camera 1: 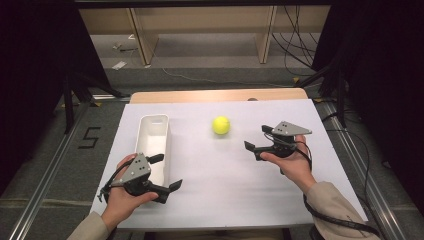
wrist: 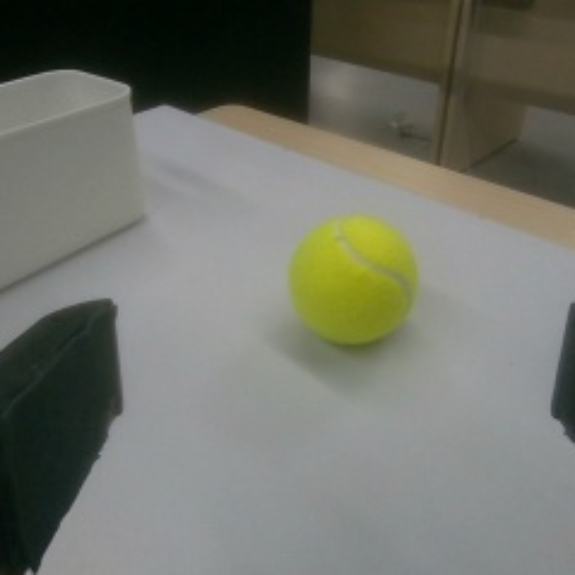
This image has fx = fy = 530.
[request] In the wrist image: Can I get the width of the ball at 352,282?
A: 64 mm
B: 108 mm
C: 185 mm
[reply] A
